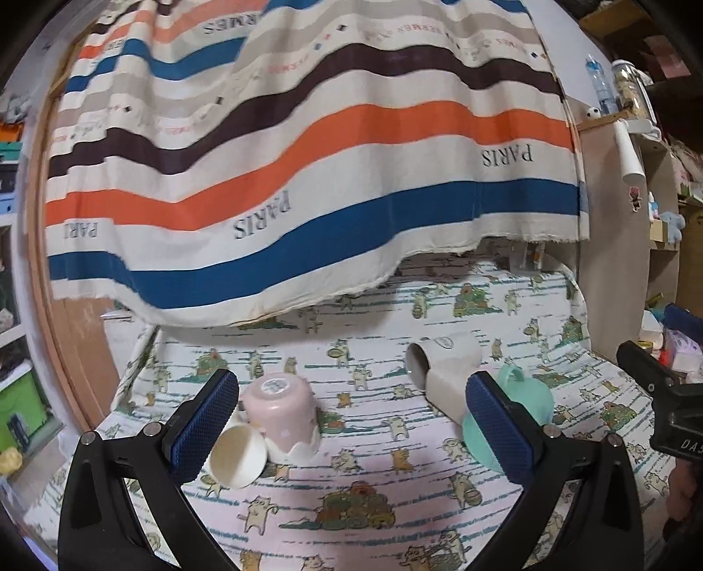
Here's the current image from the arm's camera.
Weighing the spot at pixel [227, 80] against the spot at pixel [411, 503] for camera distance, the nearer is the spot at pixel [411, 503].
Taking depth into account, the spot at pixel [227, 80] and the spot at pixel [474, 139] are 460 mm apart.
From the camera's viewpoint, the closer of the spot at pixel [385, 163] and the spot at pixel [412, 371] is the spot at pixel [385, 163].
